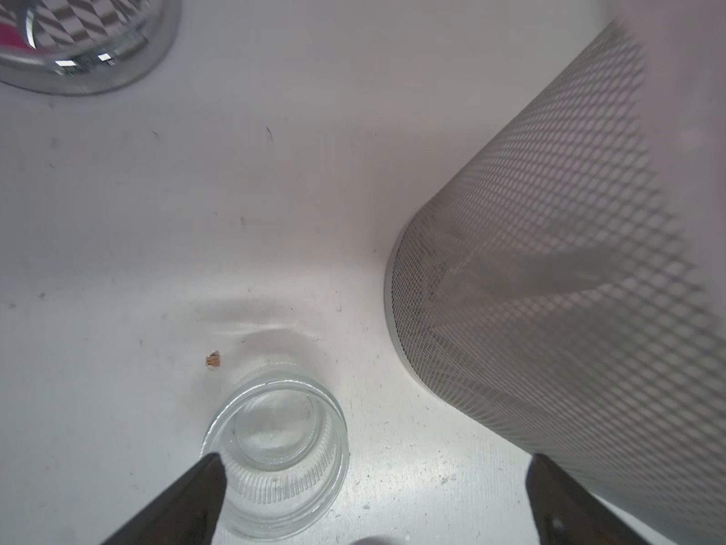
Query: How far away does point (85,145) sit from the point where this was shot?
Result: ~20.9 centimetres
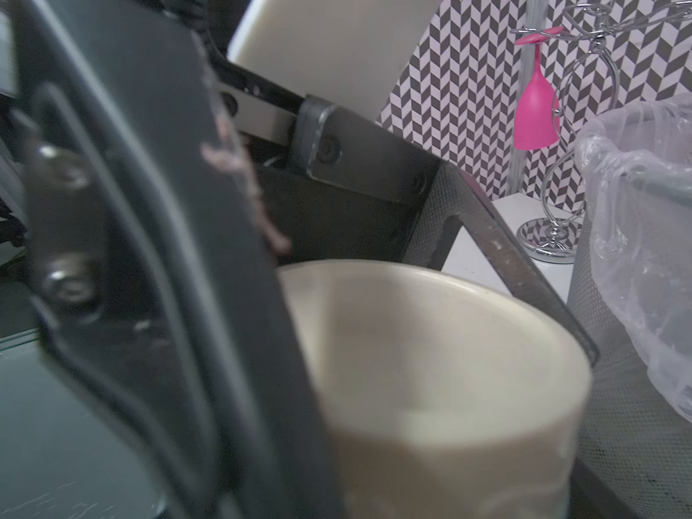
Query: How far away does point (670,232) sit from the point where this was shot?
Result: ~12.2 centimetres
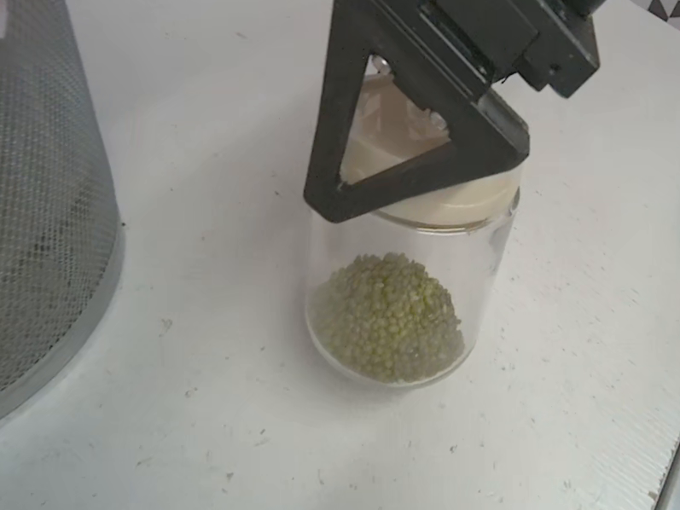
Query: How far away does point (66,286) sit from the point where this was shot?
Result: ~28.5 centimetres
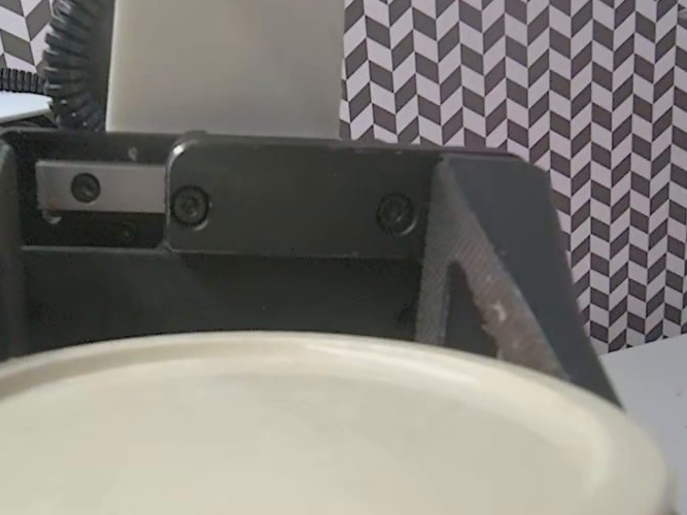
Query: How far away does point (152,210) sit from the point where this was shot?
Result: ~12.8 centimetres
